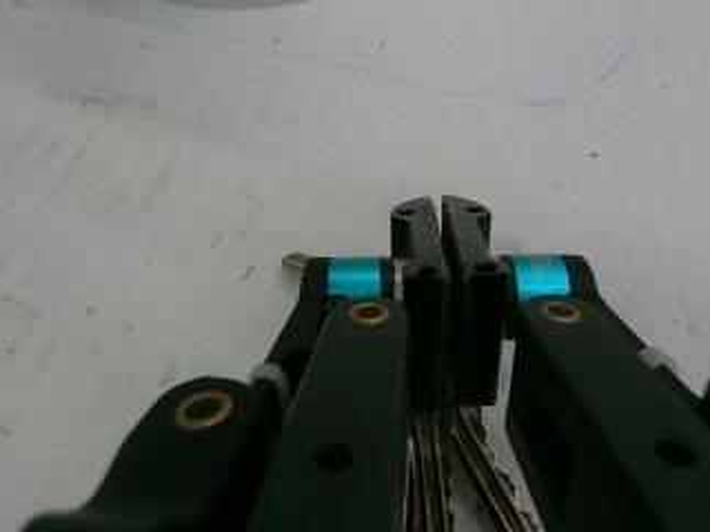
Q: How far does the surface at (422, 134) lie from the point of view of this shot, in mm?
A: 135 millimeters
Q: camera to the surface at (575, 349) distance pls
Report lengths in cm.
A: 6.5 centimeters
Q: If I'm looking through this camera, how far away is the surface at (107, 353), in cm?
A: 12.4 centimeters
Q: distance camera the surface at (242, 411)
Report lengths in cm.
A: 5.9 centimeters
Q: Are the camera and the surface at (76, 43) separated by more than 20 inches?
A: nope
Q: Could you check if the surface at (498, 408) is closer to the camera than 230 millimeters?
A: yep
